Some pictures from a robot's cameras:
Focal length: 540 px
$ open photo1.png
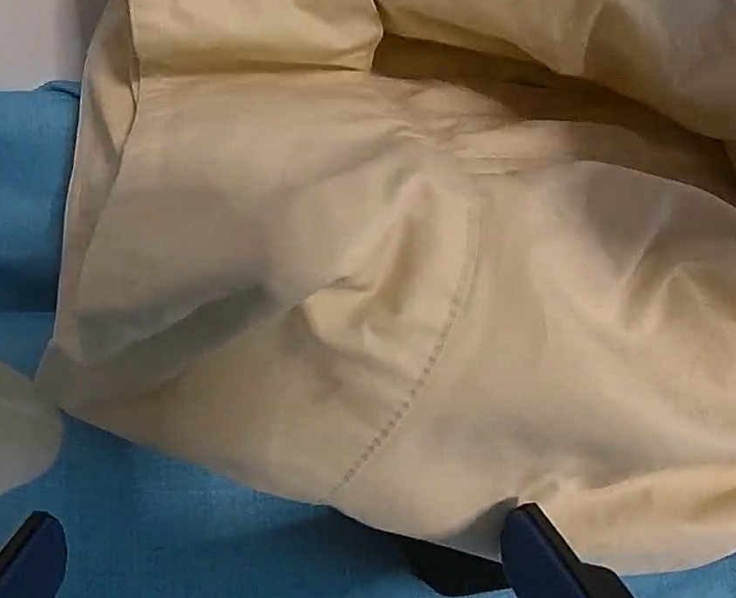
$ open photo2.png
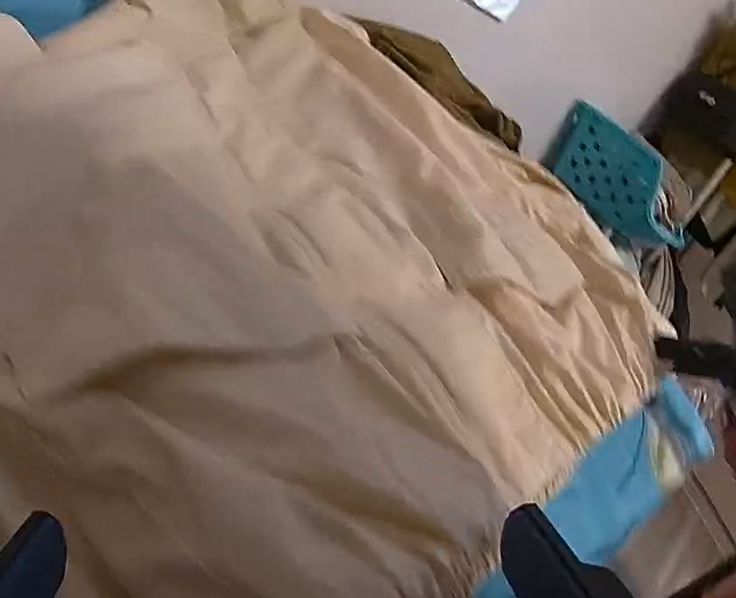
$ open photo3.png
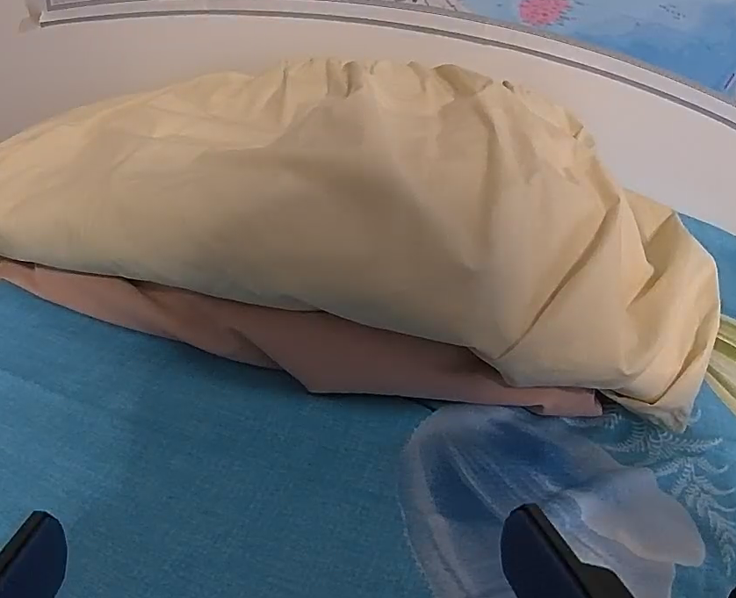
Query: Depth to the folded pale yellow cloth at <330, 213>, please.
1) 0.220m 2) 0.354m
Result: 1
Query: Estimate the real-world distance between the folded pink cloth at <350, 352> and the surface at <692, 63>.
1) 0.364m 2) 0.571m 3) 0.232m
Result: 1
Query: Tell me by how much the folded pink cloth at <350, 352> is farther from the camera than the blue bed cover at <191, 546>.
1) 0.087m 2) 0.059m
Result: 2
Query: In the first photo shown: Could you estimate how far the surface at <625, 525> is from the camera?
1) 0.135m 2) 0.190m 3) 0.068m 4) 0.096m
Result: 4
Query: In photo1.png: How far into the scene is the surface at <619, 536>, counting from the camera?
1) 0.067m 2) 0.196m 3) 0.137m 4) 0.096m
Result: 4
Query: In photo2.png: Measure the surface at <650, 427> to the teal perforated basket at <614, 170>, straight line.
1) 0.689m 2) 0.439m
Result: 1
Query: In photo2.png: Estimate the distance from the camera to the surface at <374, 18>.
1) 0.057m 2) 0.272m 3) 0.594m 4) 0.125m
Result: 3
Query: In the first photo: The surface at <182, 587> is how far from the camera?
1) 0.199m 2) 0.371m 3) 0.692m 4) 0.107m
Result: 4
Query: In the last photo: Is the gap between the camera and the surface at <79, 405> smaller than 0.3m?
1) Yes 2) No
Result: 1
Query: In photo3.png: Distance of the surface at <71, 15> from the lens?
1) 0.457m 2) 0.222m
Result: 1
